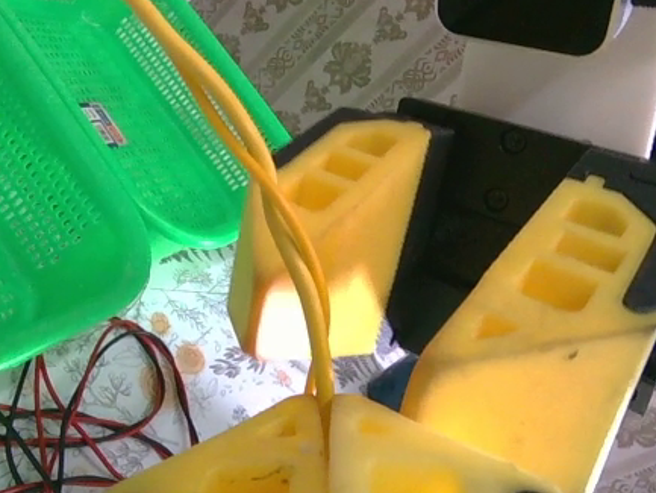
<question>Where along the depth axis is the surface at <365, 69>, counting from the camera? In centimeters, please.</question>
<answer>The camera is 74.5 cm from the surface at <365, 69>.</answer>
<question>Who is nearer to the camera, the surface at <452, 357> or the surface at <474, 240>?</question>
<answer>The surface at <452, 357> is in front.</answer>
<question>Estimate the camera's range to the surface at <464, 448>. In centimeters, please.</question>
<answer>It's about 7.5 cm away.</answer>
